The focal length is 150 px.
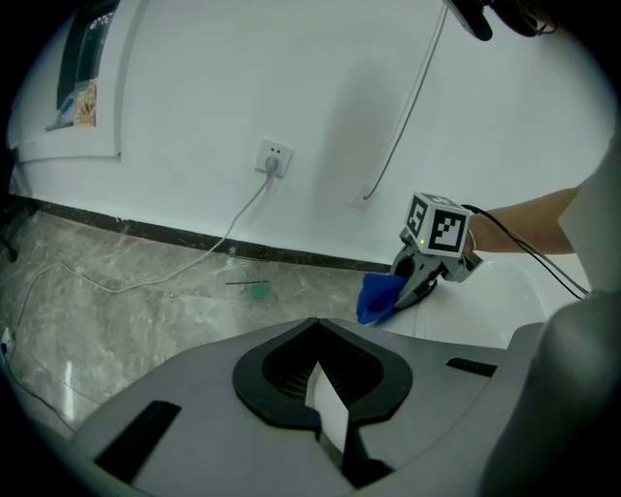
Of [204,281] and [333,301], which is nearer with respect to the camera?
[204,281]

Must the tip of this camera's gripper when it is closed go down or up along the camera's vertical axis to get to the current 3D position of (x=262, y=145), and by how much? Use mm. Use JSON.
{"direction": "up", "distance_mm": 331}

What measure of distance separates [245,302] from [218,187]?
1.288ft

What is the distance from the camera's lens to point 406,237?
222 mm

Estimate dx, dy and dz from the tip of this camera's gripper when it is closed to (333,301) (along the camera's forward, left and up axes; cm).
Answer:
(53.2, -8.6, -19.3)

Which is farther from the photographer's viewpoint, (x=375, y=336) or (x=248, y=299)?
(x=248, y=299)

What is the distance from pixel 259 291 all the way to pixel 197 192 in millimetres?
408

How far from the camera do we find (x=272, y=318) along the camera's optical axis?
1.571ft

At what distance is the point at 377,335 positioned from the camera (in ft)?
0.25

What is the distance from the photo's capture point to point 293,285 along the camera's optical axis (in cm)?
61.0

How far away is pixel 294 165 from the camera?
0.40 meters

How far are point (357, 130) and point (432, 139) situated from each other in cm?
29.8

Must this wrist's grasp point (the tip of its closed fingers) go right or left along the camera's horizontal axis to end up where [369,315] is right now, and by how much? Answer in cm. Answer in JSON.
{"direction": "right", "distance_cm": 9.4}

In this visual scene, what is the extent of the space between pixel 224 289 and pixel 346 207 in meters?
0.54

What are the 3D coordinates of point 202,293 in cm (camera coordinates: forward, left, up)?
(42.0, 37.8, -15.8)

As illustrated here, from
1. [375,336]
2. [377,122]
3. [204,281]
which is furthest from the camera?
[204,281]

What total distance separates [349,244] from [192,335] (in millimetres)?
702

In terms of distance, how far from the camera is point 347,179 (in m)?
0.45

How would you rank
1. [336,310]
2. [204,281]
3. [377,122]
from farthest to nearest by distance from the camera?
[336,310] > [204,281] > [377,122]

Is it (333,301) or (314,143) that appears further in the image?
(333,301)

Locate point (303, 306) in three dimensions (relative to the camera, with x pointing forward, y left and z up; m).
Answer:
(0.566, 0.038, -0.238)

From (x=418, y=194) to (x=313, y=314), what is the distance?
53.7cm

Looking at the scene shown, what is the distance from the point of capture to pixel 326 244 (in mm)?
651

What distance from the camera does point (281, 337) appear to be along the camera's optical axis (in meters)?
0.07

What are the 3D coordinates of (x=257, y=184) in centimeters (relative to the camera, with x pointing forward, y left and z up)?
(41.3, 16.9, 19.3)

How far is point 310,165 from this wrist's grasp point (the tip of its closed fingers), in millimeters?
420

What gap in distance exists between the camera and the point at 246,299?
48.5 centimetres
